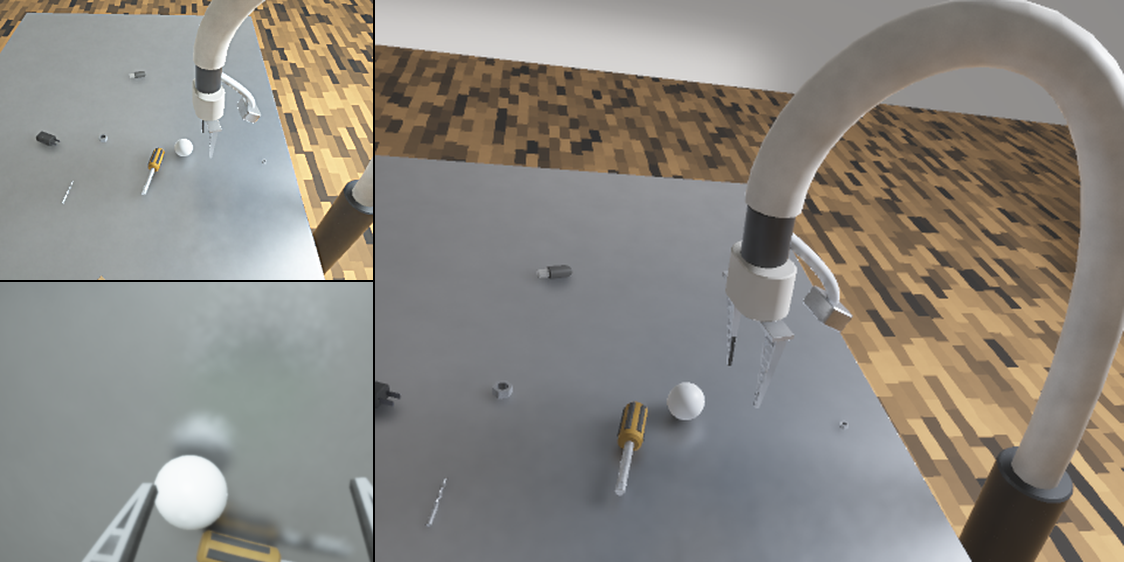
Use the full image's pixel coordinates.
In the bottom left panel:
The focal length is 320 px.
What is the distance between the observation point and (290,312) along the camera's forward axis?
0.470 feet

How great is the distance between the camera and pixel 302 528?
0.680 ft

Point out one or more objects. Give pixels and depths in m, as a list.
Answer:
- ball (190, 492): 0.161 m
- screwdriver (256, 560): 0.201 m

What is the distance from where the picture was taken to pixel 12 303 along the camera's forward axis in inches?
6.95

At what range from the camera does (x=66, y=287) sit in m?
0.16

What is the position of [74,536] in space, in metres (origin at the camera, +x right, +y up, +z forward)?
(-0.107, -0.101, 0.268)

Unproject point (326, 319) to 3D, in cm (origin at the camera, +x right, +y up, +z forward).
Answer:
(6.7, 5.2, 14.0)

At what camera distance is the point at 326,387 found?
6.15 inches

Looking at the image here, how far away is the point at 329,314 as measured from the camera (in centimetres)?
13.8

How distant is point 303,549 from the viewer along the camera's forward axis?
0.22 meters

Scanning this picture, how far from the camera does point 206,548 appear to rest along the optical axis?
0.20 meters
